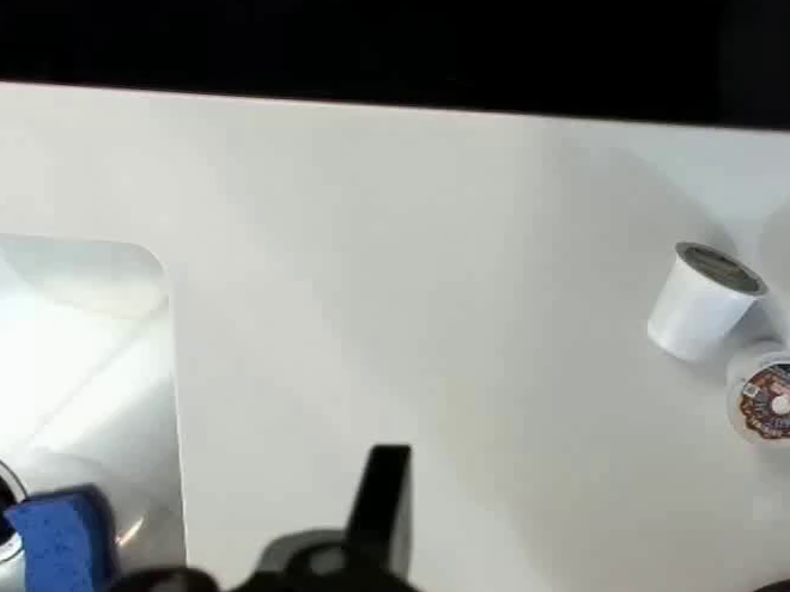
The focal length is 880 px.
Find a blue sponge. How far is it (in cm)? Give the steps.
Position in the image: (62, 559)
Edges: (24, 568), (116, 544)
Apparent size = sqrt((116 - 24)**2 + (568 - 544)**2) = 95 px
Real size ~ 8.4 cm
Depth = focal length * real size / apparent size = 880 * 8.4 / 95 = 77.8 cm
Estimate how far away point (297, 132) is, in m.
0.463
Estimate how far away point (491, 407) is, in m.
0.504
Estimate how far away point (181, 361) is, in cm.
52.0
